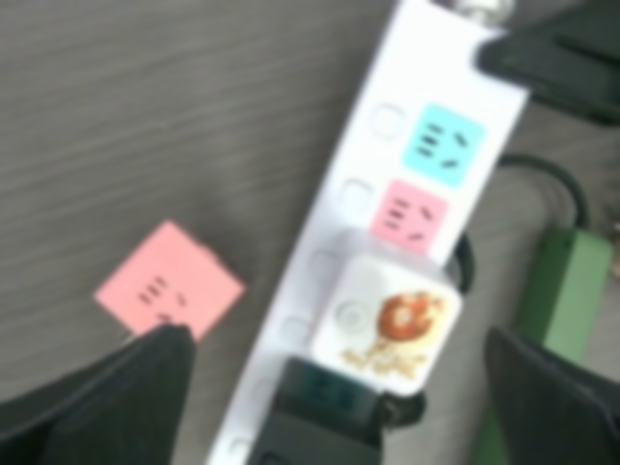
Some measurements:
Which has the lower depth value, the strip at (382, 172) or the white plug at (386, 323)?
The white plug.
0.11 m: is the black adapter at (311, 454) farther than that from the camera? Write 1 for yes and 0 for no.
1
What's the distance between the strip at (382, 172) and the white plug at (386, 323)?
0.083 m.
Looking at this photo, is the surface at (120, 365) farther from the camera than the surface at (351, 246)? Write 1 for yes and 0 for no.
0
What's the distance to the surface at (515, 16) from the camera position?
0.385 m.
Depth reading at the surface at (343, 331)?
0.225 m.
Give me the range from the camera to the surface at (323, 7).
0.378 m.
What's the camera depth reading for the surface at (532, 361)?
0.107 m.
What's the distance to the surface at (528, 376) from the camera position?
0.109 m.
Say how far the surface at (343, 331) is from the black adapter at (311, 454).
0.061 m.
